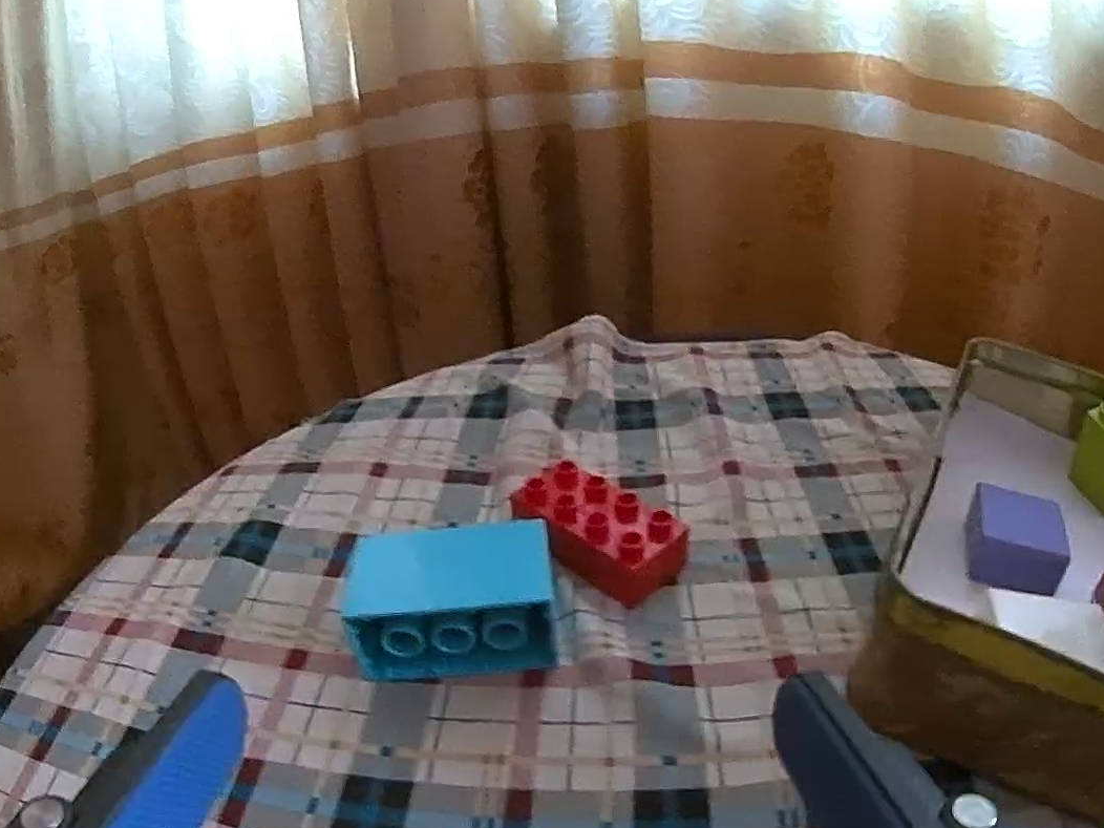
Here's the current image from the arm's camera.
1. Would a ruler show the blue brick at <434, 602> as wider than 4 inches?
no
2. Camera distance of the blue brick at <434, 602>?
7.3 inches
